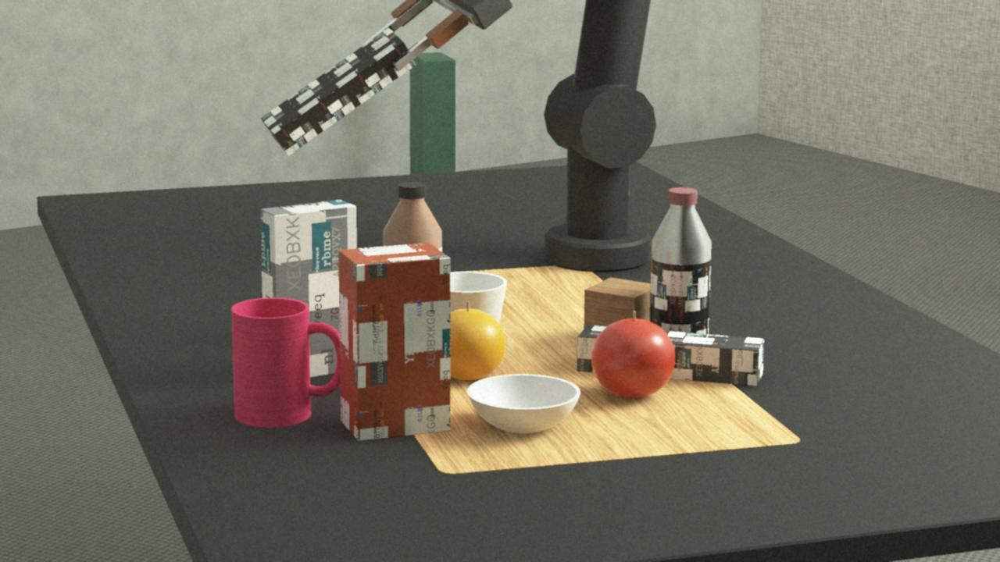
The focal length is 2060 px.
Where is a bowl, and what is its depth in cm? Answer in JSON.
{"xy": [523, 401], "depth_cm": 201.3}
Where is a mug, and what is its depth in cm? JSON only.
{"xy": [276, 361], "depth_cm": 195.6}
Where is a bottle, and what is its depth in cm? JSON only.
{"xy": [680, 268], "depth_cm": 215.3}
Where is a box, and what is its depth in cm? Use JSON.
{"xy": [394, 340], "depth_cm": 191.9}
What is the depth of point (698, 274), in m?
2.16
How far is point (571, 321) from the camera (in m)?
2.33
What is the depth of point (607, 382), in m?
2.04
